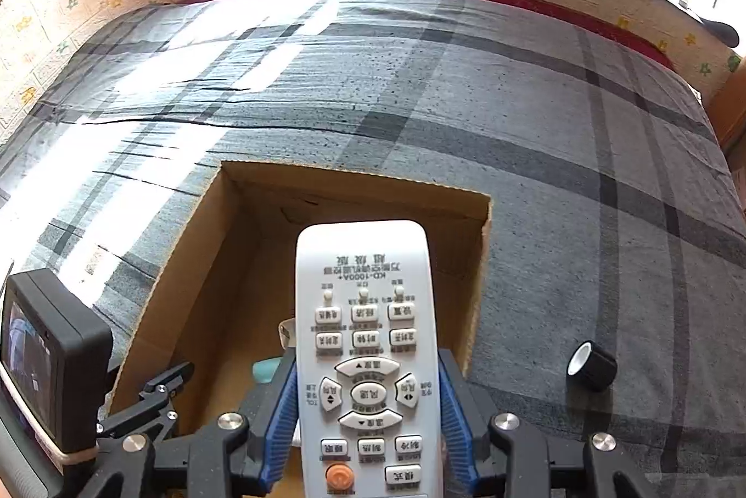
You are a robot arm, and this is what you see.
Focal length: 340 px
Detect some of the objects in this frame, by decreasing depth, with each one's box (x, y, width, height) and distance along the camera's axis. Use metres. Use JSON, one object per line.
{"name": "teal object", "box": [252, 357, 30, 27], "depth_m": 0.259}
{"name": "black tape roll", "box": [567, 341, 50, 51], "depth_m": 0.229}

